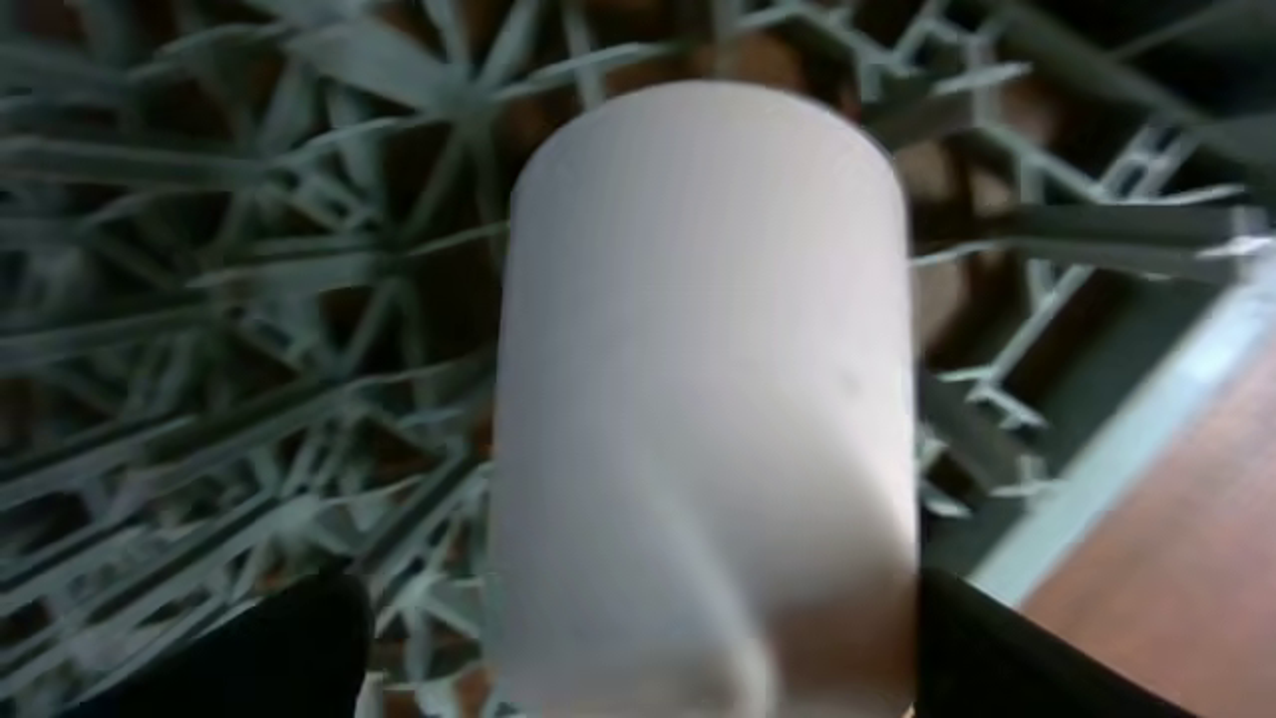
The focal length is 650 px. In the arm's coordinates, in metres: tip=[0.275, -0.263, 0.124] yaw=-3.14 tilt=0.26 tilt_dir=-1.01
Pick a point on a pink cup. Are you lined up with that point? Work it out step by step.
Pink cup: at (698, 359)
Going straight down, the gripper lands at: (630, 595)
Error right in the picture: about 0.009 m
Error up in the picture: about 0.036 m
Picture right, in the arm's axes = (cos(yaw), sin(yaw)) = (cos(-3.14), sin(-3.14)) = (-1.000, -0.002)
Picture up, in the arm's axes = (-sin(yaw), cos(yaw)) = (0.002, -1.000)
Move = error right * picture right + error up * picture up = 0.009 * (-1.000, -0.002) + 0.036 * (0.002, -1.000) = (-0.009, -0.036) m
Target = tip + move = (0.275, -0.263) + (-0.009, -0.036) = (0.266, -0.299) m
Length of the move = sqrt((-0.009)^2 + (-0.036)^2) = 0.037 m
Lined up (within 0.02 m)? 0.037 >= 0.02, so no
